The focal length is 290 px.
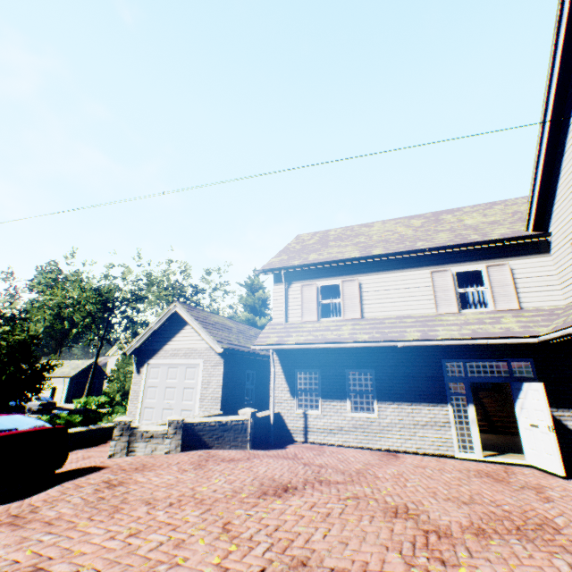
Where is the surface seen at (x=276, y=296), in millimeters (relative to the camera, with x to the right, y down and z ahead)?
(-418, 458, 12734)

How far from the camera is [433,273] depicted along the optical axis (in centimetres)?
1050

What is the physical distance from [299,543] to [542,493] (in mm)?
5966

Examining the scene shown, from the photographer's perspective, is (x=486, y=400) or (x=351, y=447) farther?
(x=486, y=400)

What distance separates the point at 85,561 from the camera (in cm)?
330

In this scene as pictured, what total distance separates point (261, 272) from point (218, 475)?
8277 mm

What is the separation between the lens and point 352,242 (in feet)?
45.8

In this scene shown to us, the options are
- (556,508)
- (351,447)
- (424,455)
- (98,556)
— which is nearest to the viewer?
(98,556)

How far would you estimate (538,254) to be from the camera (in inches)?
378

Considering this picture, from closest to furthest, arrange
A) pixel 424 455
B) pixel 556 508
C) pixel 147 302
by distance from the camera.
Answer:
pixel 556 508 → pixel 424 455 → pixel 147 302

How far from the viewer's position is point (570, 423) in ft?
26.7

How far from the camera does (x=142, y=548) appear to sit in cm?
356

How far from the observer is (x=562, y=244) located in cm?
873

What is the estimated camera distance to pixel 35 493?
5.42m

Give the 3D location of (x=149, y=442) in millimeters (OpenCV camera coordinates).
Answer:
(-3731, 4293, 7828)

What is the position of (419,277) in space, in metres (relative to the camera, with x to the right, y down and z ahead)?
(5.03, -0.32, 10.77)

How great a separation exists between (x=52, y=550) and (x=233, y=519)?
7.33 feet

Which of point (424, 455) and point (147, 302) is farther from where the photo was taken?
point (147, 302)

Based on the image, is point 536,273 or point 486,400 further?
point 486,400

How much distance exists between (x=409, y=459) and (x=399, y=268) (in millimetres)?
6463

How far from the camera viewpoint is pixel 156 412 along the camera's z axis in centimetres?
1333

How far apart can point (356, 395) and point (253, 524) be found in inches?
284

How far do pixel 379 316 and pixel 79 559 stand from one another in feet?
32.2
